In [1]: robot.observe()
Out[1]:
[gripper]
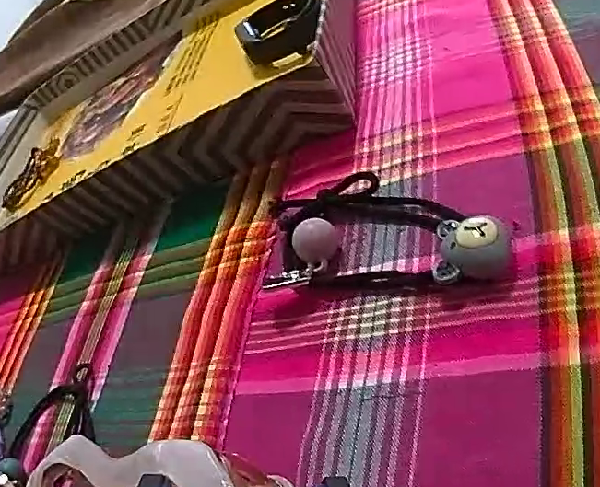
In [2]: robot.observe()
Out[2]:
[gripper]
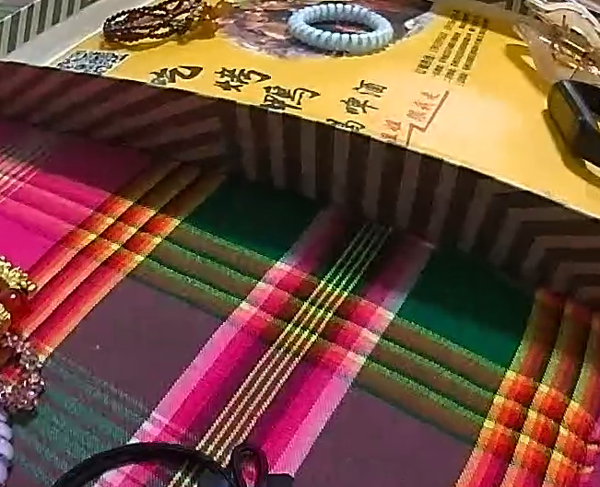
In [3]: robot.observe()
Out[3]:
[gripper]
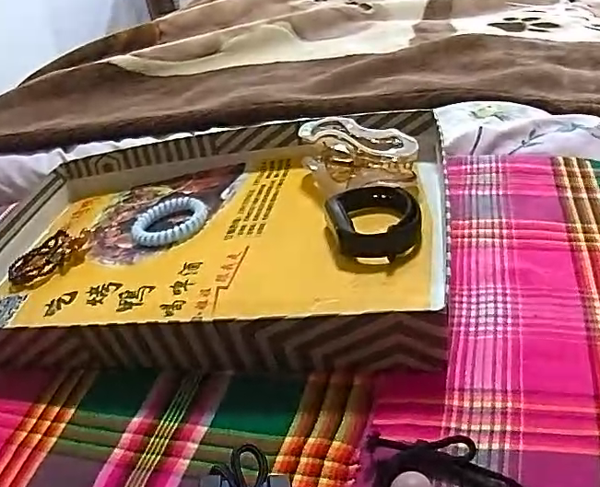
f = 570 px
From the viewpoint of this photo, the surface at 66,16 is 78.3 in away.
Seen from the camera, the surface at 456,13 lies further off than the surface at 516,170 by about 28.7 in.
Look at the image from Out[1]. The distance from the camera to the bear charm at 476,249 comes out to 5.9 in.
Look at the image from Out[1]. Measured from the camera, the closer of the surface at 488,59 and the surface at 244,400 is the surface at 244,400.
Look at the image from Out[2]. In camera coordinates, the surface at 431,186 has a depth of 6.6 in.
